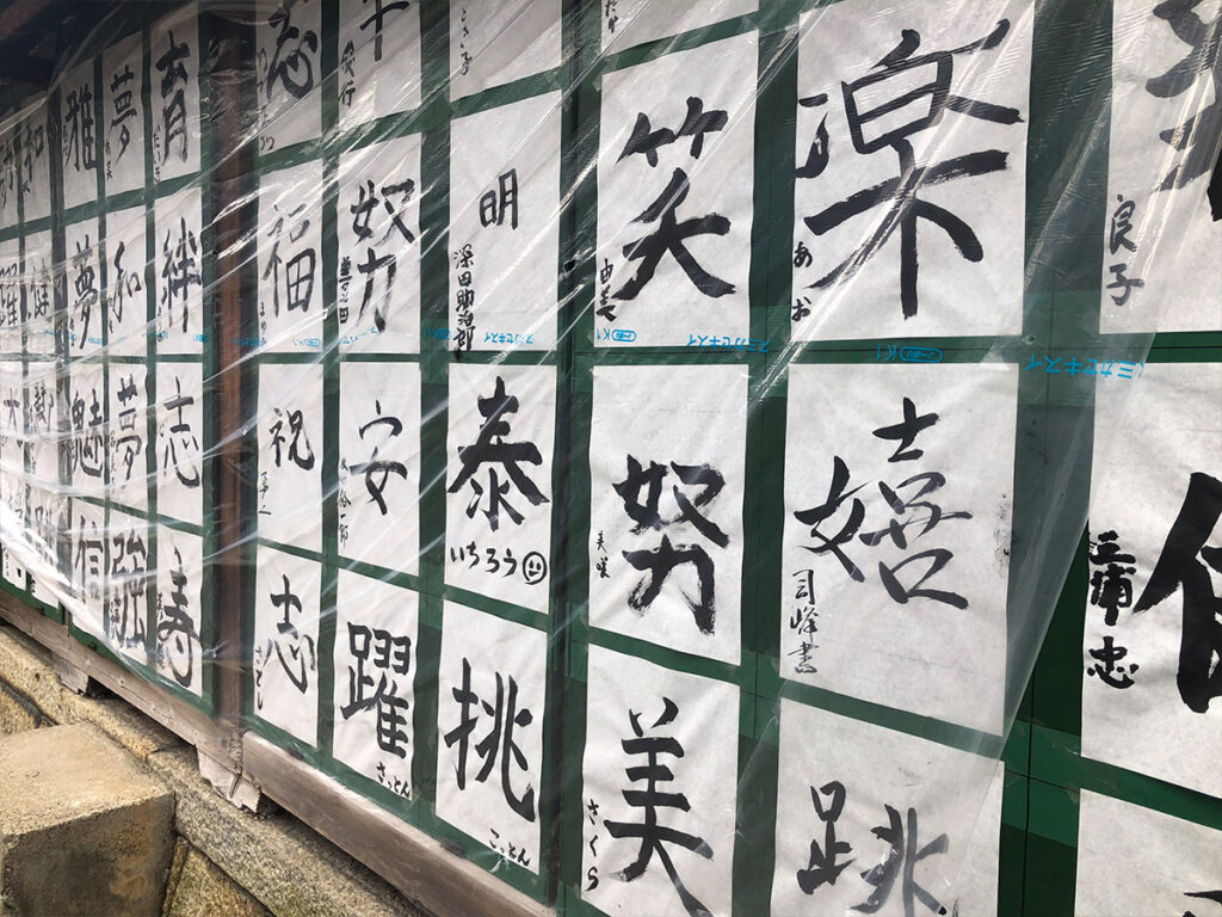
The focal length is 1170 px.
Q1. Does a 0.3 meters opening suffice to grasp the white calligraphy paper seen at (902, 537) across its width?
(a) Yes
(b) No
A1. (a)

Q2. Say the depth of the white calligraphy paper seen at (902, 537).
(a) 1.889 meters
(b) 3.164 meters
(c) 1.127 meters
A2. (c)

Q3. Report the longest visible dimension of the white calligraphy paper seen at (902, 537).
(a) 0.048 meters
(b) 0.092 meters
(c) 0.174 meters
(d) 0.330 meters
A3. (d)

